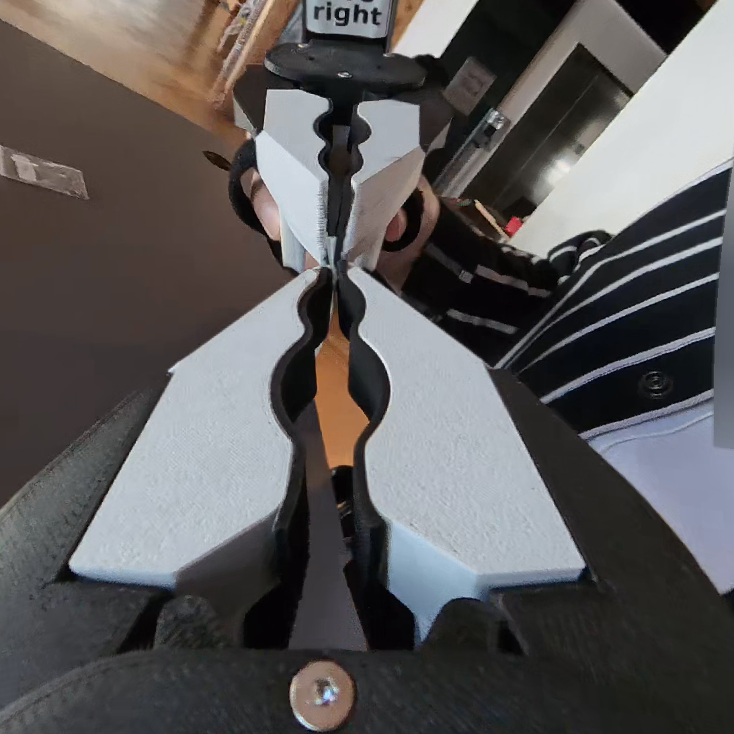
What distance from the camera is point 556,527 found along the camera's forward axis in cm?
7.3

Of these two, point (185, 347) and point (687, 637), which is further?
point (185, 347)

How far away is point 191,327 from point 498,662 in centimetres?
30.5

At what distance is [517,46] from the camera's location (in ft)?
15.023

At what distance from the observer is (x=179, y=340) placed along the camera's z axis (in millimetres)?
315

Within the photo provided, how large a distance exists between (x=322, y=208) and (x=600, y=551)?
0.384 ft

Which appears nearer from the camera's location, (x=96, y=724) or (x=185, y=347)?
(x=96, y=724)

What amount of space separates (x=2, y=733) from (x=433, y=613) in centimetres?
4.8

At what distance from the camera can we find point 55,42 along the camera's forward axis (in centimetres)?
328.3

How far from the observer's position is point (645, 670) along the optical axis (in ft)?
0.197

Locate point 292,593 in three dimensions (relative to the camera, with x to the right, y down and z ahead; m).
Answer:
(-0.033, 0.096, 0.242)

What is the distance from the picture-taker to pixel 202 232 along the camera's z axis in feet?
1.386

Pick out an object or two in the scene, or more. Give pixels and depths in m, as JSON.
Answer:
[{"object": "striped shirt", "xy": [636, 302], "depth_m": 0.273}, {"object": "dark brown table", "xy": [8, 302], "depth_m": 0.256}]

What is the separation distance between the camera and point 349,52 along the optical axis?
0.242 m

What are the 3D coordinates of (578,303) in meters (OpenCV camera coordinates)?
(0.117, -0.038, 0.307)

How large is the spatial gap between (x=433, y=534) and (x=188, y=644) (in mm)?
31

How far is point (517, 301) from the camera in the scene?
0.343 metres
